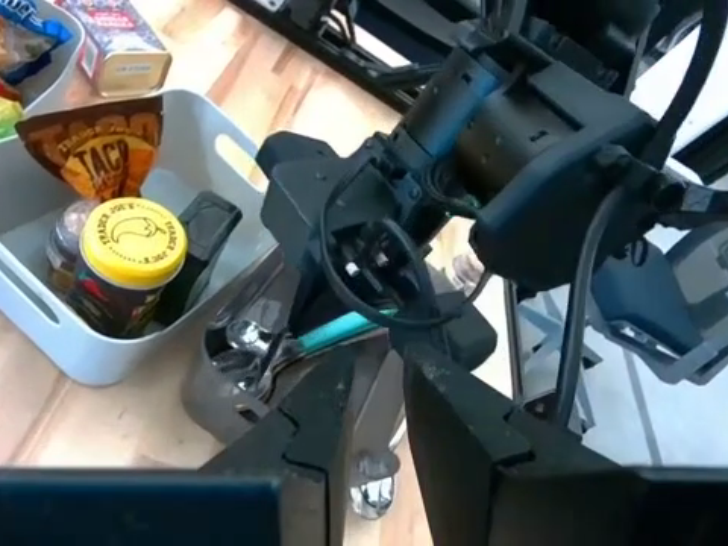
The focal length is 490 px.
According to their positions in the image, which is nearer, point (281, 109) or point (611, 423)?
point (281, 109)

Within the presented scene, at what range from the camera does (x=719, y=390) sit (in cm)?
277.4

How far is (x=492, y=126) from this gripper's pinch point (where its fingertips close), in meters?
0.140

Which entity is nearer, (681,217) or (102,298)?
(681,217)

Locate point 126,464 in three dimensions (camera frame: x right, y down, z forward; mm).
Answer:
(-135, 109, 270)

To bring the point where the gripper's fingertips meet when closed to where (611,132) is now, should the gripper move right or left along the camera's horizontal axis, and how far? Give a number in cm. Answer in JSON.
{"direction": "right", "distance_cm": 8.1}

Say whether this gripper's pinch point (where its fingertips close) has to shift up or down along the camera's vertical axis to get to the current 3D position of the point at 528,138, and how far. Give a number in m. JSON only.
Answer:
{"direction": "up", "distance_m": 0.072}

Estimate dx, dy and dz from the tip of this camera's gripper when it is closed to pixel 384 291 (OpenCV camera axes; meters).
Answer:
(0.007, -0.010, 0.142)

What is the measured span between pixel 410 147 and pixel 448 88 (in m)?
0.033

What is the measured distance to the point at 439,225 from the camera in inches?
10.49

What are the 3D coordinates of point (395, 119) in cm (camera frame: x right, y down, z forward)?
(4.2, -21.5, 69.1)

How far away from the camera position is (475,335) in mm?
251

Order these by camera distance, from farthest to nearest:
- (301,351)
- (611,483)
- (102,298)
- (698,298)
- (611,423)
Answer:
(611,423) > (698,298) > (301,351) > (102,298) > (611,483)

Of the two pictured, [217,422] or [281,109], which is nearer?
[217,422]

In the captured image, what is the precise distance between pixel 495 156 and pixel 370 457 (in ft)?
0.768

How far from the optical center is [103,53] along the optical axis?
1.266ft

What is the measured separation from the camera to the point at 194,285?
29.6 cm

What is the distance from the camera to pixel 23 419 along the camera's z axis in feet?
0.830

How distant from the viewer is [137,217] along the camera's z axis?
239 mm

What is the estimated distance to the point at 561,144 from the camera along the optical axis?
17.8 cm

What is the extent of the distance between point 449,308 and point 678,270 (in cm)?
200.6

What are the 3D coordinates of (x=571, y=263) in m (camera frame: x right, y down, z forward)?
(0.083, -0.004, 0.203)

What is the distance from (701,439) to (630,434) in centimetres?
58.2

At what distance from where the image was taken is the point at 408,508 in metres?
0.356

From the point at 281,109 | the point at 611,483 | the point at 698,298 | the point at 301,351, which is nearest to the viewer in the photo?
the point at 611,483

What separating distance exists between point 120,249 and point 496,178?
17.4cm

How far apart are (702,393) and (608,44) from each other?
3025mm
